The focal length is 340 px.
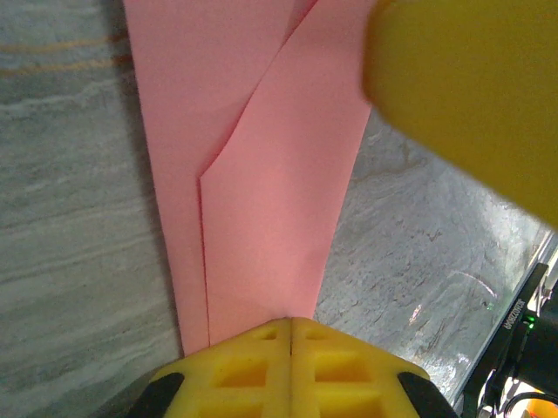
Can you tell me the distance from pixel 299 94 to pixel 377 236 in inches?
2.43

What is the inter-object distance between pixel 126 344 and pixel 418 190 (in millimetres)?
113

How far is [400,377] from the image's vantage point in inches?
2.38

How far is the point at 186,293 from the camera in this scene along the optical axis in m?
0.069

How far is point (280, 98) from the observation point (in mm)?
74

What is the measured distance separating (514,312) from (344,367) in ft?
1.052

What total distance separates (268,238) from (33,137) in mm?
49

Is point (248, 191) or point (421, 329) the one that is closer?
point (248, 191)

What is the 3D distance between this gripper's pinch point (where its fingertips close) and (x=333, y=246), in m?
0.029

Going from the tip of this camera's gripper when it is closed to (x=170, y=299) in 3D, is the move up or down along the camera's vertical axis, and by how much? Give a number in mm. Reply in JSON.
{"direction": "up", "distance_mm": 17}

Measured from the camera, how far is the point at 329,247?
9.8cm

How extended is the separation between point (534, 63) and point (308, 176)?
55 millimetres

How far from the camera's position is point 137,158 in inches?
2.27

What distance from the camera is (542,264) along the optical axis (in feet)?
1.221

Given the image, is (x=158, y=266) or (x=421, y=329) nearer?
(x=158, y=266)

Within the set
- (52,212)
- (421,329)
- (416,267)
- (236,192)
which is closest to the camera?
(52,212)

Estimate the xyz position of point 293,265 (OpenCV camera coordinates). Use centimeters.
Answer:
(0.3, 1.4, 8.9)

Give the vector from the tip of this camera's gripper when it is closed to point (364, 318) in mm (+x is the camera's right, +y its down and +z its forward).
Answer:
(28, 5, 32)

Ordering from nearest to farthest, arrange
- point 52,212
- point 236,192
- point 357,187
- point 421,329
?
point 52,212
point 236,192
point 357,187
point 421,329

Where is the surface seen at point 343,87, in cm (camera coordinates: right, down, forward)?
(1.5, -3.1, 8.7)

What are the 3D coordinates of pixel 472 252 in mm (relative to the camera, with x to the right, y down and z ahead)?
(111, 25, 198)

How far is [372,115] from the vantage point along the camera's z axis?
101 millimetres

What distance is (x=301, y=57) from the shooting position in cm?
7.5

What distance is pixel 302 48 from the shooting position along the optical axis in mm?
75

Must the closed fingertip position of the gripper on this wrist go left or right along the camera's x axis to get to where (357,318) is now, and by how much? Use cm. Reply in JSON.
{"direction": "right", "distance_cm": 2.5}

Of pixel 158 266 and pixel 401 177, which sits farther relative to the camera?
pixel 401 177

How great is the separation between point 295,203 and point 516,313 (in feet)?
1.068
